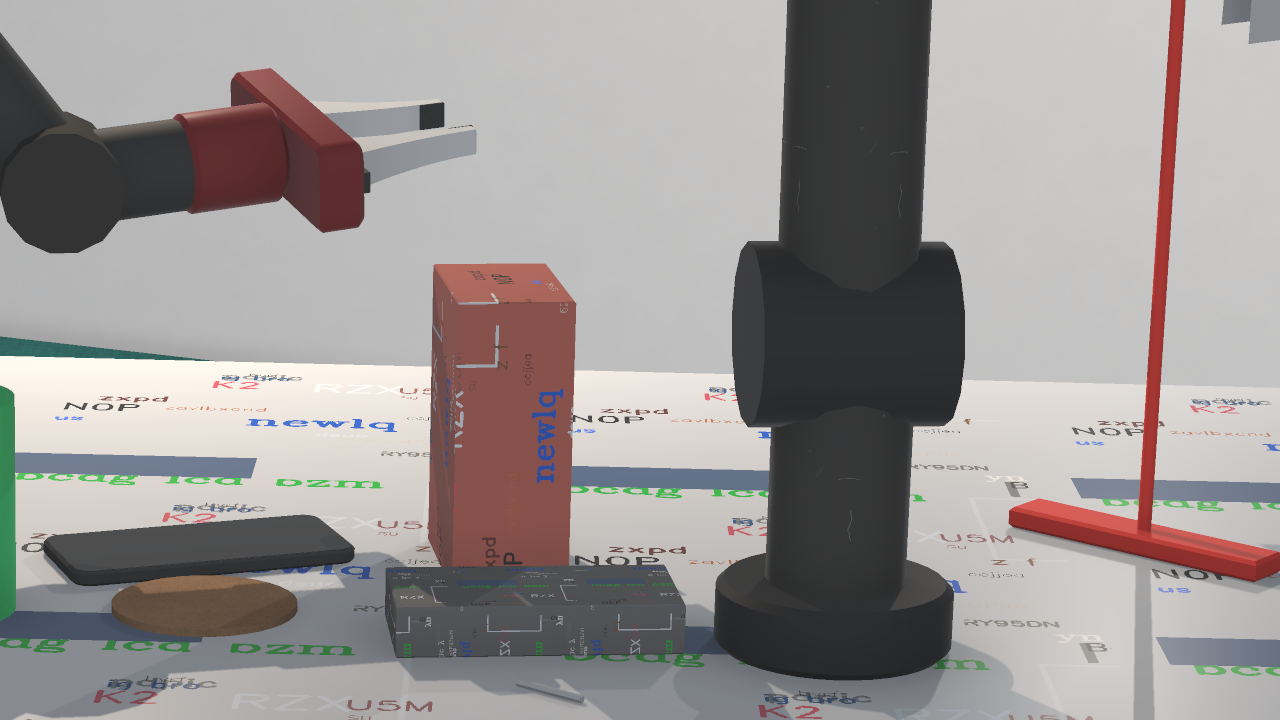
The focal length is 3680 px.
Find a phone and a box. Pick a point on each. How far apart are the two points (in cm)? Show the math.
Phone: pixel (197, 549), depth: about 197.4 cm
Box: pixel (533, 611), depth: about 183.1 cm
Gap in the image plane: about 18.6 cm
Depth gap = 197.4 - 183.1 = 14.3 cm
Total distance = sqrt(gap in the image plane^2 + depth gap^2) = sqrt(18.6^2 + 14.3^2) = 23.5 cm
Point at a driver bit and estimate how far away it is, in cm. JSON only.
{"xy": [550, 691], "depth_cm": 177.6}
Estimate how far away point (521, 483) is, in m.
1.933
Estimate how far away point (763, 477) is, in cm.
218.9
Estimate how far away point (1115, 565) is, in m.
2.029
